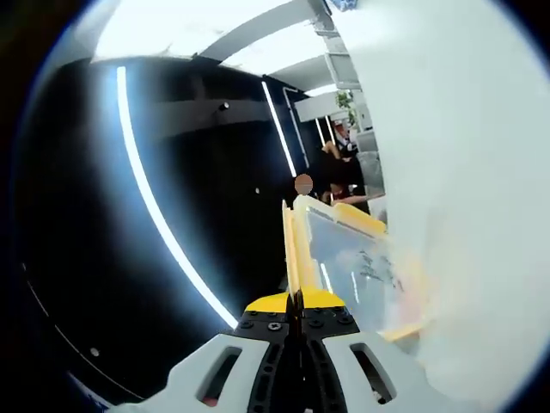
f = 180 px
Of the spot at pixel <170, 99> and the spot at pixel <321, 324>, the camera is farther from the spot at pixel <170, 99>.
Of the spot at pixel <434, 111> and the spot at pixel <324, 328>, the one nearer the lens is the spot at pixel <324, 328>.
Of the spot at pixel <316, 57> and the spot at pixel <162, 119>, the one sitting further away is the spot at pixel <316, 57>.
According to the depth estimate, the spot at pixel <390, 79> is 9.3 in from the camera.
